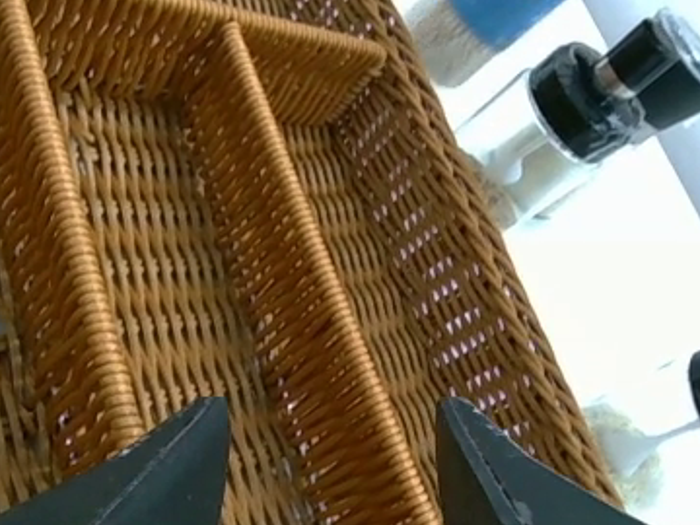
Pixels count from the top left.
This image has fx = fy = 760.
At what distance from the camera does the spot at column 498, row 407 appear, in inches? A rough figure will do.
12 in

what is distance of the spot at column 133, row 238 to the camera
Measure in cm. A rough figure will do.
28 cm

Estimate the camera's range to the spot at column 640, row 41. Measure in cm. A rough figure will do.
35 cm

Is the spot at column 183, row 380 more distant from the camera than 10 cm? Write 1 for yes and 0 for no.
1

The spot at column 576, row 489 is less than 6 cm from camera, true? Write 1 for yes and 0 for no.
0

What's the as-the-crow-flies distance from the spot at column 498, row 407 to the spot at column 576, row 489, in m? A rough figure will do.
0.23 m

